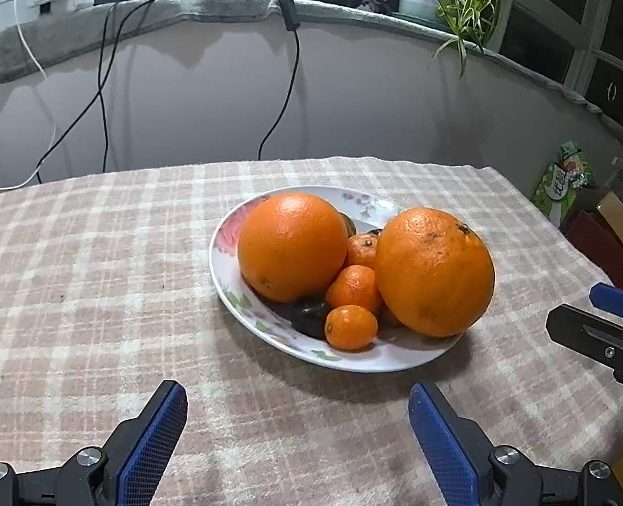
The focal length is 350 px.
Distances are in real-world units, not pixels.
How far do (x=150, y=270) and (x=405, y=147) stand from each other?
0.53m

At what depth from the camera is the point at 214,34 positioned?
1.335ft

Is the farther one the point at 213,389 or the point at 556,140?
the point at 556,140

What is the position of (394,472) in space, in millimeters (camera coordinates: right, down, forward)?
(44, 111, 151)

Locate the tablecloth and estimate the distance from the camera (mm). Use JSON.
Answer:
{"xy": [48, 284], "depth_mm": 209}

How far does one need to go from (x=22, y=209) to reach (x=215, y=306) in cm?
25.5

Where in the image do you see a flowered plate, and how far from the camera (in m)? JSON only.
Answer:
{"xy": [350, 364], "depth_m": 0.166}

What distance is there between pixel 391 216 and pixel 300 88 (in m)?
0.32

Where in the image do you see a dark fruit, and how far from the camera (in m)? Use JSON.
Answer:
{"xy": [309, 316], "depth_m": 0.192}

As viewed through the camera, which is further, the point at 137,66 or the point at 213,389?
the point at 137,66

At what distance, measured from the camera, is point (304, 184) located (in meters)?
0.37

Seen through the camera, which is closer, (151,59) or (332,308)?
(332,308)

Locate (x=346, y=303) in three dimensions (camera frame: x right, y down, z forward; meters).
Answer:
(0.020, 0.029, 0.197)

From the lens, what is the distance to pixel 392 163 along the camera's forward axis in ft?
1.48

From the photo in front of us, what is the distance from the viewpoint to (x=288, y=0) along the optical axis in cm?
38.5

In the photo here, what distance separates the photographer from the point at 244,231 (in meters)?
0.21

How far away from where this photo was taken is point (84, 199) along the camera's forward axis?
291mm

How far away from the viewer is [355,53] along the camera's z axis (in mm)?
481

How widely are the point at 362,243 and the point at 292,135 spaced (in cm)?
37.1

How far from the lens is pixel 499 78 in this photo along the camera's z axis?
557 millimetres
